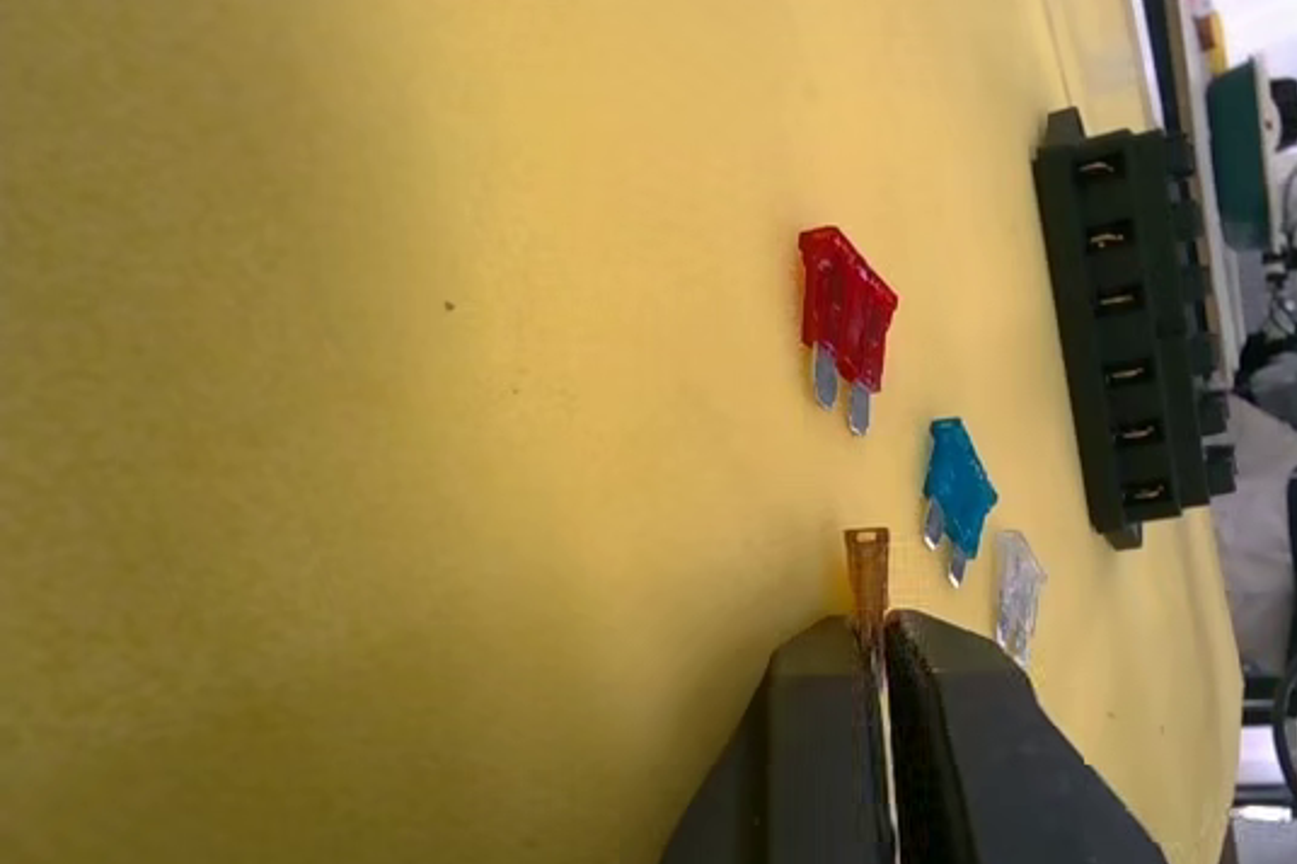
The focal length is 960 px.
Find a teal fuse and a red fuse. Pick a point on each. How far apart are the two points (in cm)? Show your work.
Teal fuse: at (959, 497), depth ≈ 13.9 cm
Red fuse: at (848, 310), depth ≈ 10.9 cm
Offset across the image ≈ 2.7 cm
Depth offset = 13.9 - 10.9 = 3.0 cm
Total distance = √(offset across the image² + depth offset²) = √(2.7² + 3.0²) = 4.0 cm
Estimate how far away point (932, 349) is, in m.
0.143
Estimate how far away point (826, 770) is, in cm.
6.8
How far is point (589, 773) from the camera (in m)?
0.068
